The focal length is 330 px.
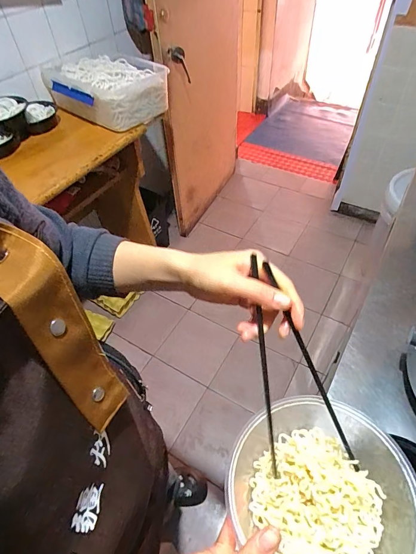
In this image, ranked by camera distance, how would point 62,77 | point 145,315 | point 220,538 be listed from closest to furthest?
point 220,538 → point 62,77 → point 145,315

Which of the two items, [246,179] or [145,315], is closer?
[145,315]

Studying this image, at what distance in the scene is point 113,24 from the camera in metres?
1.421

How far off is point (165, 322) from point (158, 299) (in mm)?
161

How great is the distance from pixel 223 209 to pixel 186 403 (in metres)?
1.320

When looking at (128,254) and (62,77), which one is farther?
(62,77)

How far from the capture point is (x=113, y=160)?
1.319m

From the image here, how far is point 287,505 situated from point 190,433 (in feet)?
3.844

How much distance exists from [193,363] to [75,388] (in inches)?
54.21

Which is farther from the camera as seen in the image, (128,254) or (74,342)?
(128,254)

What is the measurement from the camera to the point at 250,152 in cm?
274.6

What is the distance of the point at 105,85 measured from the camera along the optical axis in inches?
43.45

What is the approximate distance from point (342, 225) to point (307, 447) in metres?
1.978

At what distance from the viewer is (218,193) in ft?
7.579

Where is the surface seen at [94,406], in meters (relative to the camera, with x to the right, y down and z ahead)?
(-0.089, 0.101, 0.261)

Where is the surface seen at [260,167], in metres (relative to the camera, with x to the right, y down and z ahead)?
(0.419, -0.869, 2.642)

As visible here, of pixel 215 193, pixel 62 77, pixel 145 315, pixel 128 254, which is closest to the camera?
pixel 128 254

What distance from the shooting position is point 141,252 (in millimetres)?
416

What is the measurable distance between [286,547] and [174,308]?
1479mm

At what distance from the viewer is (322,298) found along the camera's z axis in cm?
201.3

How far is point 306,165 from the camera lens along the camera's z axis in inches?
103.76

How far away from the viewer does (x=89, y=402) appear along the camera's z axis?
0.841 ft

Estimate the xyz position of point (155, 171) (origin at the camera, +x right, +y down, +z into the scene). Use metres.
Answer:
(-0.345, -0.692, 2.175)
